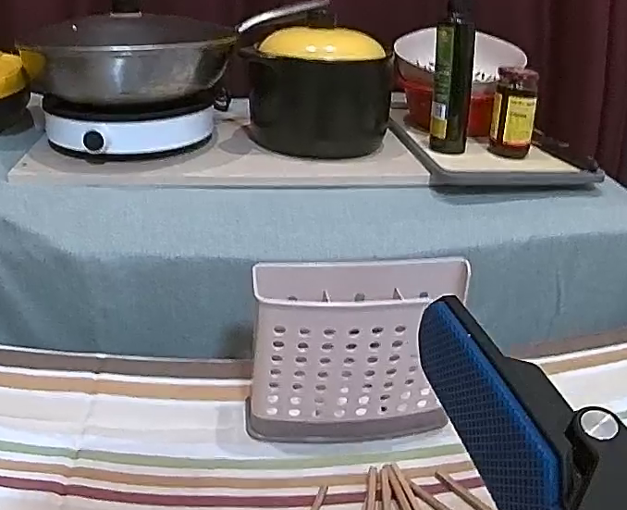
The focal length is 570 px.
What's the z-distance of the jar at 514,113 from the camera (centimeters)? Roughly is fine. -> Around 78 centimeters.
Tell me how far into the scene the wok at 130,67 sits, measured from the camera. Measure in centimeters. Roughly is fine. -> Around 65 centimeters.
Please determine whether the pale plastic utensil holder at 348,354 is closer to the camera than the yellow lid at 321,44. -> Yes.
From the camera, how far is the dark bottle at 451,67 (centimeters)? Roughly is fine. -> Around 76 centimeters.
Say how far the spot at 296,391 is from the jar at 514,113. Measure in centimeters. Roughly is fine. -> Around 54 centimeters.
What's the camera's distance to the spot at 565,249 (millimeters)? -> Around 723 millimeters.
